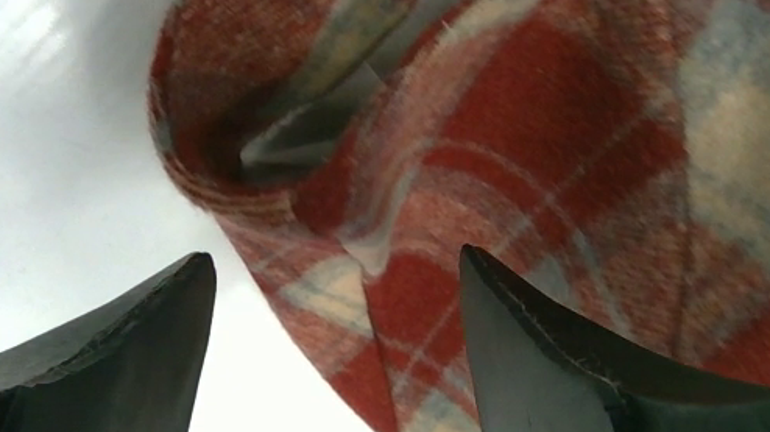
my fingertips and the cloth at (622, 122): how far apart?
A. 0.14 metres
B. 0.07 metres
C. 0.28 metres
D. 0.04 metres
B
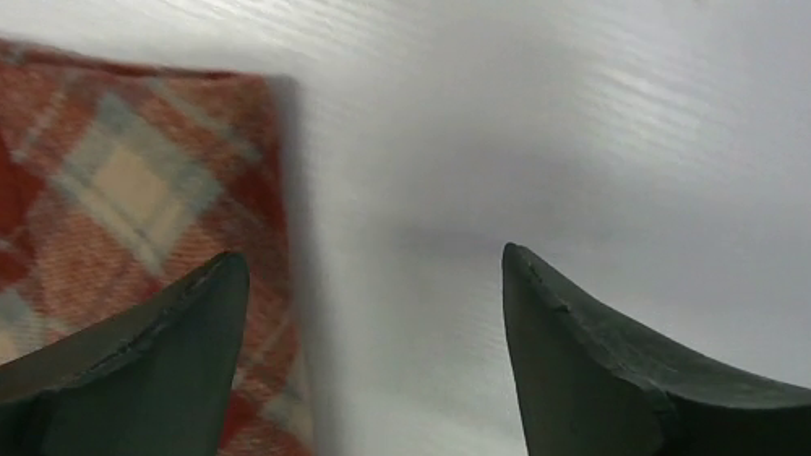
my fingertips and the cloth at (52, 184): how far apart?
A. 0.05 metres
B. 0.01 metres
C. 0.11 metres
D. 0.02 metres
C
